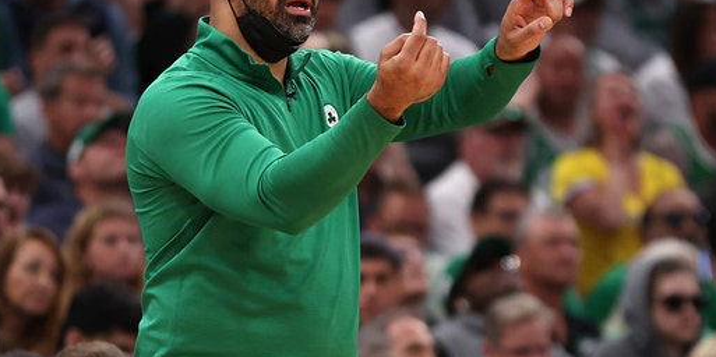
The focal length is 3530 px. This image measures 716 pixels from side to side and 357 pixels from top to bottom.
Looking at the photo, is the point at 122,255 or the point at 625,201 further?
the point at 625,201

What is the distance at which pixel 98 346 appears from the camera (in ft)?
31.7

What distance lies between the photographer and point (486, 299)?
612 inches

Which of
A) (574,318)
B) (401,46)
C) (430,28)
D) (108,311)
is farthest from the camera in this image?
(430,28)

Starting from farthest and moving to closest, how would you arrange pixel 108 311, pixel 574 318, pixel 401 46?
pixel 574 318 > pixel 108 311 > pixel 401 46

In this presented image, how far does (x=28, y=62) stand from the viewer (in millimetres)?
19791

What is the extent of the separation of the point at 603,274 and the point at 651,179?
105cm

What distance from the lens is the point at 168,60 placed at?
19.7 m

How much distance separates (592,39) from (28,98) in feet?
15.8

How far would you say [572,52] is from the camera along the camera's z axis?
1995cm

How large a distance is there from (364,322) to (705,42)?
8.10m

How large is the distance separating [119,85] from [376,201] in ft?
7.39

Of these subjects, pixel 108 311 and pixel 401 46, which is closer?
pixel 401 46

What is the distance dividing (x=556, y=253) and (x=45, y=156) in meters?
2.86

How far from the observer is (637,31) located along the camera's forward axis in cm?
2367

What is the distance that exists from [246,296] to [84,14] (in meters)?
12.4

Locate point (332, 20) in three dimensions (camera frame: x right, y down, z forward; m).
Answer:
(-0.15, -0.92, 20.53)

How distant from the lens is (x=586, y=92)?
20.1m

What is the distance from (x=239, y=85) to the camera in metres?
7.52

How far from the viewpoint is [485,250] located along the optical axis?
51.5ft

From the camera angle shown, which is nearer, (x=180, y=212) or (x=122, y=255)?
(x=180, y=212)

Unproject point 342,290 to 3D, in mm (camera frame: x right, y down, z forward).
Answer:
(-33, 239, 7501)

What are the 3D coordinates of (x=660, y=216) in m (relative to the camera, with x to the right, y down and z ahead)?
(1.53, 0.19, 17.86)
